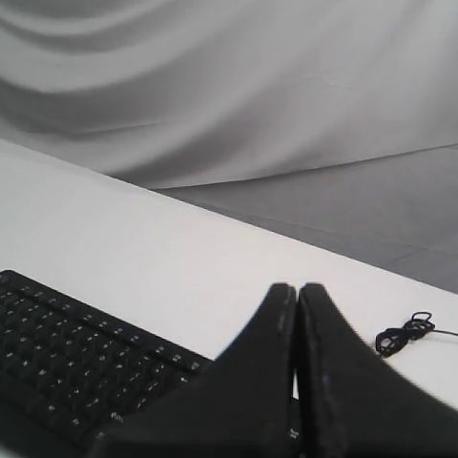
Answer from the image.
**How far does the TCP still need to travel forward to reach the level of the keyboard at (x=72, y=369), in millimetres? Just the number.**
218

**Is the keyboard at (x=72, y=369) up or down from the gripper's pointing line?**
down

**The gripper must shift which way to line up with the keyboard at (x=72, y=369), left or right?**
left

